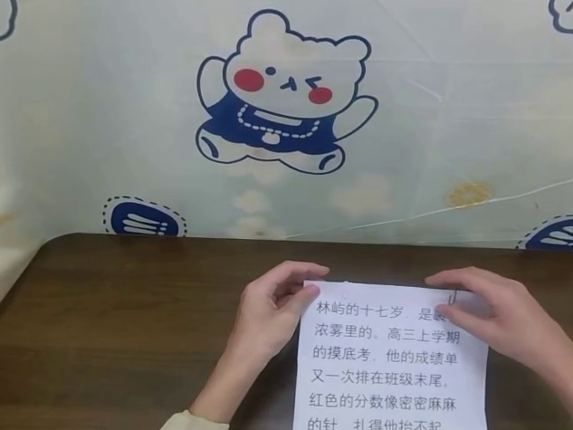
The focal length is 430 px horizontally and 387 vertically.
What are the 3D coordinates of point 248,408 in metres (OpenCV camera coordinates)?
(-0.044, 0.250, 0.497)

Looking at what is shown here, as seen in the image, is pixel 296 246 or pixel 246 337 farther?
pixel 296 246

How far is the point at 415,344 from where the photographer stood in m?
0.457

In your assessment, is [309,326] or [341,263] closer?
[309,326]

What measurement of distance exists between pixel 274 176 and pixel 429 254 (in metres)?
0.304

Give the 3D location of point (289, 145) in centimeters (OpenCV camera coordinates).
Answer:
(0.4, -8.9, 50.0)

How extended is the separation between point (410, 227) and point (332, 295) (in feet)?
0.702

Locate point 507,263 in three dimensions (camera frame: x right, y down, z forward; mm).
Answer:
(357, 87, 651)

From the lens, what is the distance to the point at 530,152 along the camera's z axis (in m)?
0.472

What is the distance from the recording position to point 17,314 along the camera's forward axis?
1.964 feet

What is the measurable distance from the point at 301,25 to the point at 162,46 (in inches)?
5.41

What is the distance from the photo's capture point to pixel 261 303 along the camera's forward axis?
1.367ft

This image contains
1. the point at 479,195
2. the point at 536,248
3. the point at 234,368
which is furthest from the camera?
the point at 536,248

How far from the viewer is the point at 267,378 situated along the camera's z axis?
1.760ft

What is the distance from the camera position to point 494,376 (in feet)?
1.565

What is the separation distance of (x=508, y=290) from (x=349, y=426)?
229mm

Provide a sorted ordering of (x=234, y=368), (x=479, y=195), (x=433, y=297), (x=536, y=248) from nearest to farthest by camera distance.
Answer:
(x=234, y=368) < (x=433, y=297) < (x=479, y=195) < (x=536, y=248)

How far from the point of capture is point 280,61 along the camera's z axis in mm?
413

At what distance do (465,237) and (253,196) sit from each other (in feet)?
1.074

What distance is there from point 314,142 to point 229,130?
9.7 cm

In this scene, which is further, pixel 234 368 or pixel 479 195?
pixel 479 195

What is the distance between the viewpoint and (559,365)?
339mm

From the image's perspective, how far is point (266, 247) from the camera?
698 mm
